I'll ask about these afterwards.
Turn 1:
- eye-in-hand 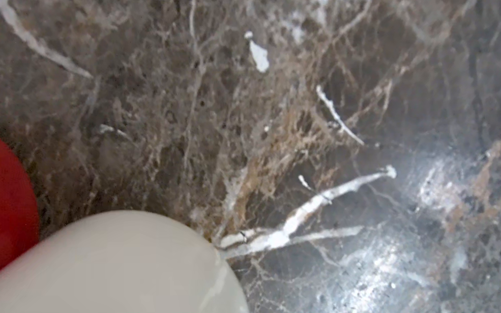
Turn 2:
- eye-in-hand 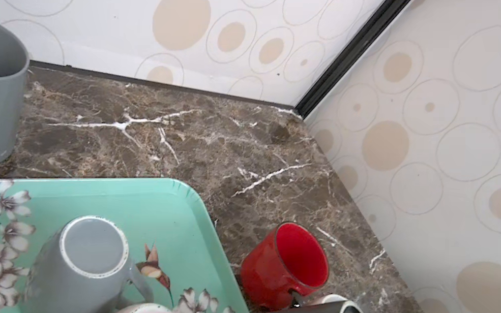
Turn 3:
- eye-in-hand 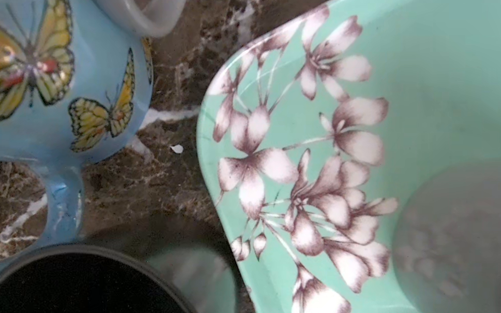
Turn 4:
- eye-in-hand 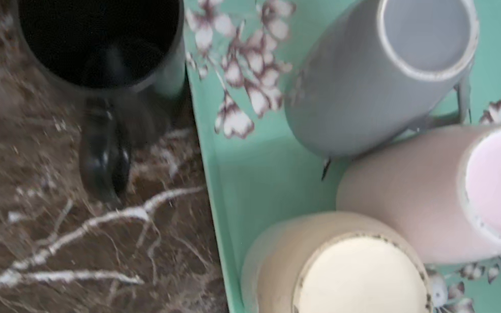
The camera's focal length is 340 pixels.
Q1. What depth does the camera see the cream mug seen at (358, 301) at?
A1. That's 15.7 centimetres.

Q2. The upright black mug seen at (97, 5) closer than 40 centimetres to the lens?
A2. yes

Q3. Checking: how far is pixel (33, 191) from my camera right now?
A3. It's about 22.9 centimetres away.

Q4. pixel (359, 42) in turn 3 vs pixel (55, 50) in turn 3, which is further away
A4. I'd go with pixel (359, 42) in turn 3.

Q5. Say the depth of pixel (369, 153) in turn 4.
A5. 25.4 centimetres or so.

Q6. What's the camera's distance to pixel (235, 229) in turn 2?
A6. The camera is 50.4 centimetres from pixel (235, 229) in turn 2.

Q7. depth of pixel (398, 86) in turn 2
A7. Estimated at 81.2 centimetres.

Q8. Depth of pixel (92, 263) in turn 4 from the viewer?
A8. Depth: 22.6 centimetres.

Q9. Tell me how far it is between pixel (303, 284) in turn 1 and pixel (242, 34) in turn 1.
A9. Around 9.7 centimetres.

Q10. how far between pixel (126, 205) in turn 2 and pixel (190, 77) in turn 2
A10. Roughly 35.7 centimetres in a straight line.

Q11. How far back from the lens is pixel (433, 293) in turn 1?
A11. Somewhere near 14.3 centimetres.

